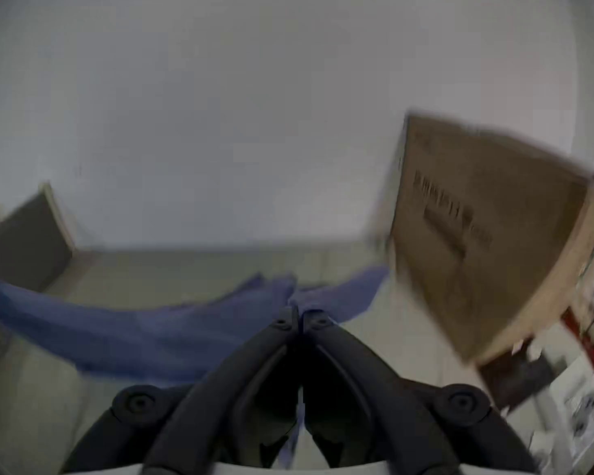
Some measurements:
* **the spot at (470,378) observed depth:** 35 centimeters.
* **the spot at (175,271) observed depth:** 66 centimeters.
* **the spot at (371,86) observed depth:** 57 centimeters.
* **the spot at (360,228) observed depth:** 84 centimeters.
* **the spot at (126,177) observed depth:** 69 centimeters.
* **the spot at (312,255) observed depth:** 71 centimeters.
